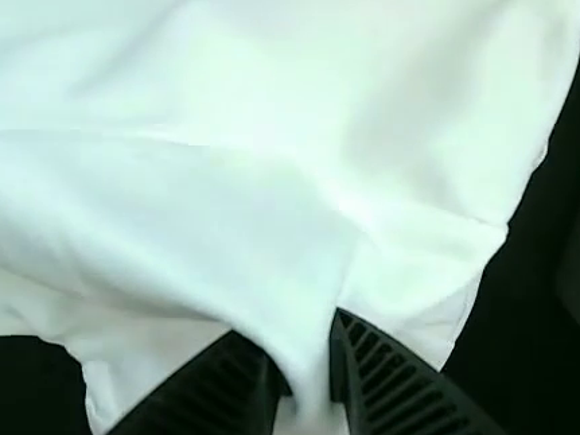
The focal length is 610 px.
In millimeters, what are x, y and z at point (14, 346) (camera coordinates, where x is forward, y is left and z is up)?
(237, 102, -48)

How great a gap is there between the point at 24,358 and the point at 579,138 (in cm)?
21.5

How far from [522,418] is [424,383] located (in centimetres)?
15.5

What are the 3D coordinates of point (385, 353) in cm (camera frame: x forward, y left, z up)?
(11.1, -1.8, -2.5)

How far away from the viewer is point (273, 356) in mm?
118

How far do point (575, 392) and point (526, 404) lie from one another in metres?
0.019

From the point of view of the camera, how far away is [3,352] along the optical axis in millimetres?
239

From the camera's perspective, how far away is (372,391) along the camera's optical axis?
3.98 inches

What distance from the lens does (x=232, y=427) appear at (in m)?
0.096

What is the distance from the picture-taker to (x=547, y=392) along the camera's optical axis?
22.6cm

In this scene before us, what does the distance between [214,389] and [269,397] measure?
0.45 inches

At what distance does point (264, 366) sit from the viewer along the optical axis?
0.112 meters

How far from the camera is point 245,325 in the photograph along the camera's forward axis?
0.402 feet

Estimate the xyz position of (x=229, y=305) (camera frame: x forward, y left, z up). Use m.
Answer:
(0.127, 0.012, -0.018)

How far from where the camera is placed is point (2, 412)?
0.817 feet

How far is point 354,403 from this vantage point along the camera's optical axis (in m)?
0.099
